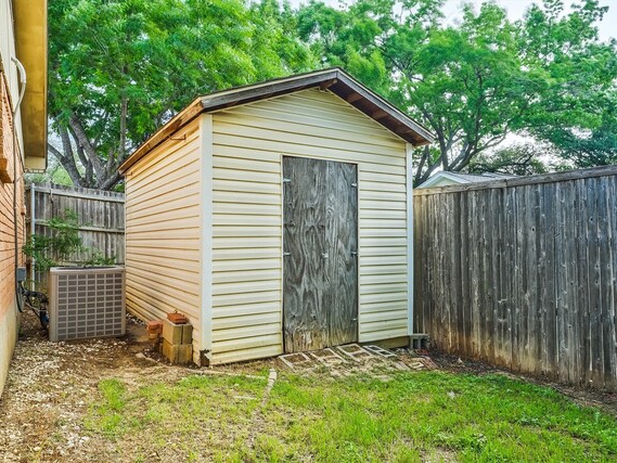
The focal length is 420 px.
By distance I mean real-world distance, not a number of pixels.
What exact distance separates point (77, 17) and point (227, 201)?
7.84 meters

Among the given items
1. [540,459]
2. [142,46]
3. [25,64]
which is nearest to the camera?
[540,459]

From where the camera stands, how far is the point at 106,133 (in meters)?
14.1

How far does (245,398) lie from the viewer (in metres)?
3.43

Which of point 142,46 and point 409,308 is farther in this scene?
point 142,46

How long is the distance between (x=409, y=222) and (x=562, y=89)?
1223 cm

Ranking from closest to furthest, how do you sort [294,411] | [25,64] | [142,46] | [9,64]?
[294,411]
[9,64]
[25,64]
[142,46]

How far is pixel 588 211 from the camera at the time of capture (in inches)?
153

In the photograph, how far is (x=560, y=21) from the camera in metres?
16.1

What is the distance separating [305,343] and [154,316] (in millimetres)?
2488

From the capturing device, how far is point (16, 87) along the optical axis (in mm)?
5210

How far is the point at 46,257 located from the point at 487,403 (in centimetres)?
733

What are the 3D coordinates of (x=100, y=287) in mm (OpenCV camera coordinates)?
(-2624, 710, 5270)

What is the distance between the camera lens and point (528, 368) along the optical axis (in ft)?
14.3

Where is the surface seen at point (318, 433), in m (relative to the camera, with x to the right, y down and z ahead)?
(0.06, 1.35, 2.79)

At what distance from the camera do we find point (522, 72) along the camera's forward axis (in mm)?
14167

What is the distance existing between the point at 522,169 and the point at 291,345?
17396 millimetres

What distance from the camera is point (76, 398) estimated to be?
10.7ft

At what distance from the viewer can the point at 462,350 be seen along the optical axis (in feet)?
16.6

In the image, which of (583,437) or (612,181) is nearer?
(583,437)

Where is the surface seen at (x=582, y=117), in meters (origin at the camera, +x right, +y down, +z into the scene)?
(9.21, -3.82, 14.07)

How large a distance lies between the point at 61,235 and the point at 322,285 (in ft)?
15.3
